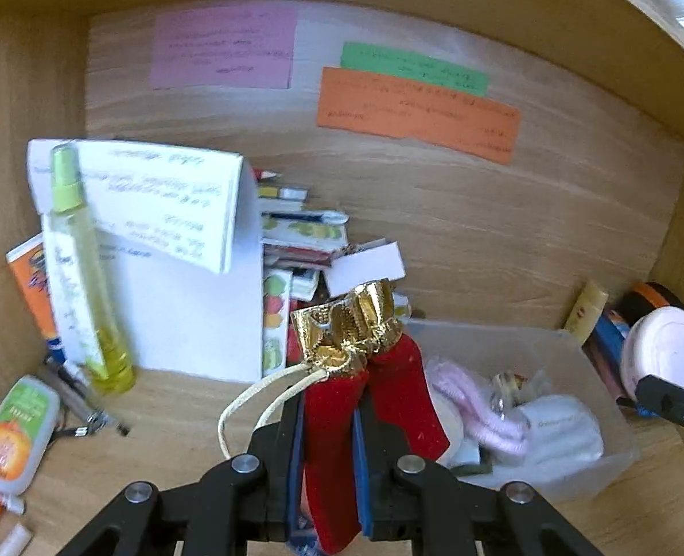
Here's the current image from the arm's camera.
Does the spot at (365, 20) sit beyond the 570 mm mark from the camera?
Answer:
no
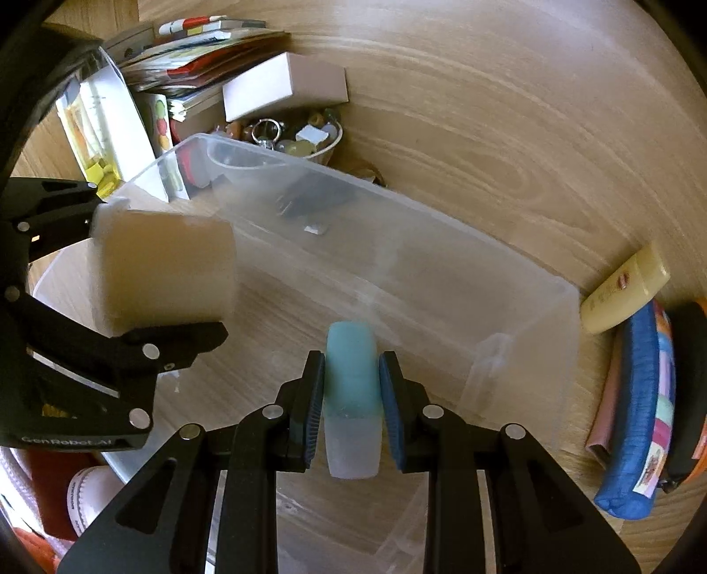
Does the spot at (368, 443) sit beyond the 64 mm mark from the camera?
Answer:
yes
